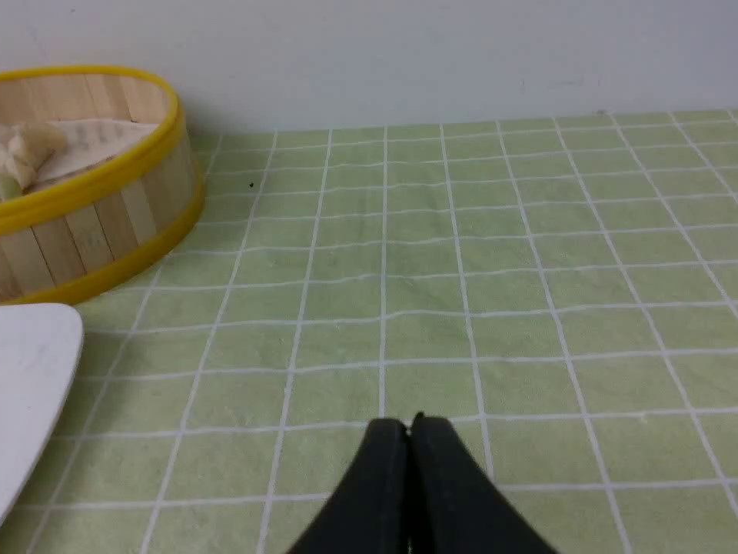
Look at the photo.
The depth of pixel <658, 440> is 306 mm.
The z-distance from the camera to pixel <204, 338> is 390 mm.
With pixel <502, 348> set to zero depth, pixel <304, 144> sits at 233 mm.
Between pixel <178, 261> and pixel <82, 432>, the nearer to the camera turns out to be pixel <82, 432>.
The depth of pixel <271, 494> is 299 mm.
